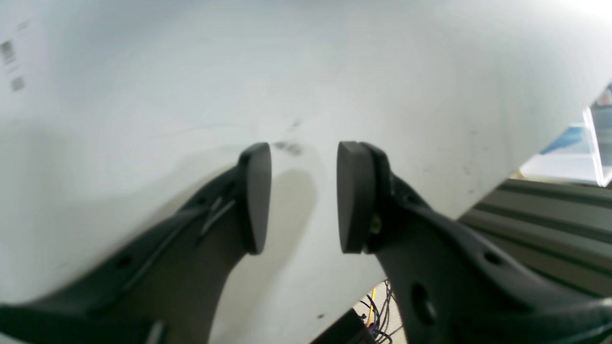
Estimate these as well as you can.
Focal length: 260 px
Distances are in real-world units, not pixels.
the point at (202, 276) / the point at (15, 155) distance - 10.3 centimeters
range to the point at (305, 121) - 13.2 centimeters
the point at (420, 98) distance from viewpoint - 14.7 centimeters
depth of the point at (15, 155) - 10.5 centimeters
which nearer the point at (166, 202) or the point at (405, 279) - the point at (405, 279)
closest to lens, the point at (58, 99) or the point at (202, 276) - the point at (202, 276)
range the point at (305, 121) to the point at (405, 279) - 8.5 centimeters
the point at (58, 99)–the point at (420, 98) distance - 17.2 centimeters
